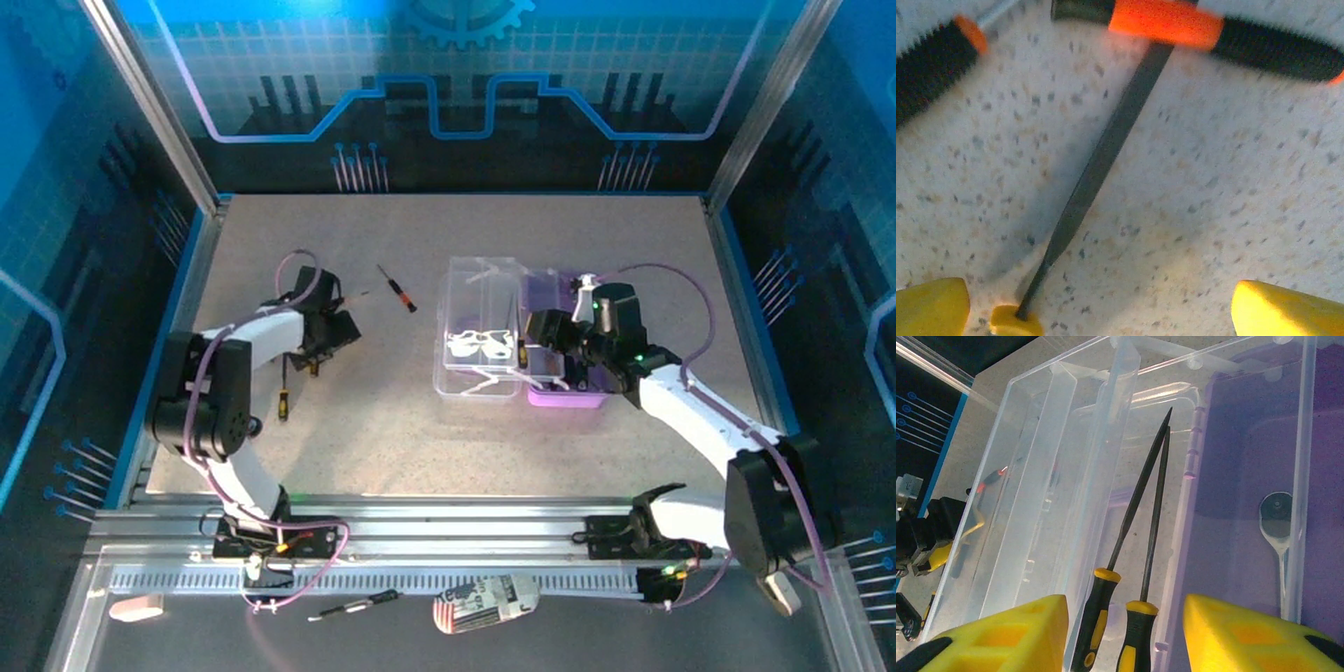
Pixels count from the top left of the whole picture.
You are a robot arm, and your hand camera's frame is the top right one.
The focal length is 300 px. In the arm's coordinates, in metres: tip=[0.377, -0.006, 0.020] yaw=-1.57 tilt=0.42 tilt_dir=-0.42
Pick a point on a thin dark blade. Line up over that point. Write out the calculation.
Thin dark blade: at (1095, 170)
Going straight down, the gripper lands at: (1094, 284)
Error right in the picture ≈ 0.000 m
Error up in the picture ≈ 0.038 m
Picture right, in the arm's axes = (cos(yaw), sin(yaw)) = (cos(-1.57), sin(-1.57)) = (0.001, -1.000)
Picture up, in the arm's axes = (-sin(yaw), cos(yaw)) = (1.000, 0.001)
Move = error right * picture right + error up * picture up = 0.000 * (0.001, -1.000) + 0.038 * (1.000, 0.001) = (0.038, 0.000) m
New position = tip + move = (0.377, -0.006) + (0.038, 0.000) = (0.415, -0.006) m
Distance to move = sqrt(0.038^2 + 0.000^2) = 0.038 m
Already lined up (within 0.02 m)? 0.038 >= 0.02, so no
